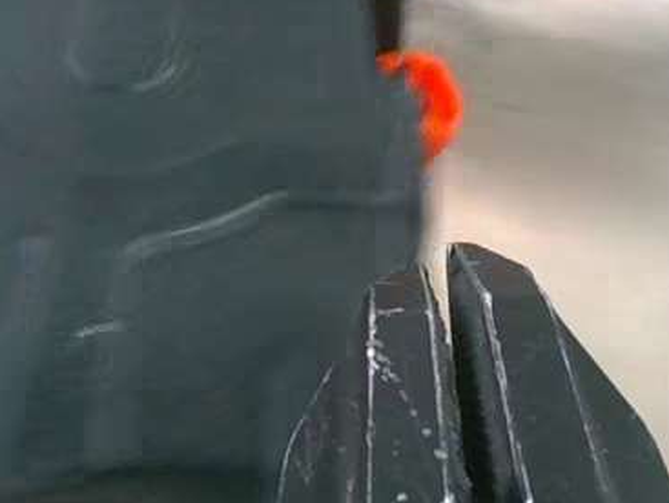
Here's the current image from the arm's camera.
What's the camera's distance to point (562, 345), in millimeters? 69 millimeters
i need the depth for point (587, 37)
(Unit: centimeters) 28.6 centimeters
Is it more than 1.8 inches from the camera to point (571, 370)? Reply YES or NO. YES
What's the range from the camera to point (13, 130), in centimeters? 14.0 centimeters
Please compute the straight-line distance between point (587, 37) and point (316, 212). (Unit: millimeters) 199 millimeters
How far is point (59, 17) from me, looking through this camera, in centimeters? 15.9 centimeters
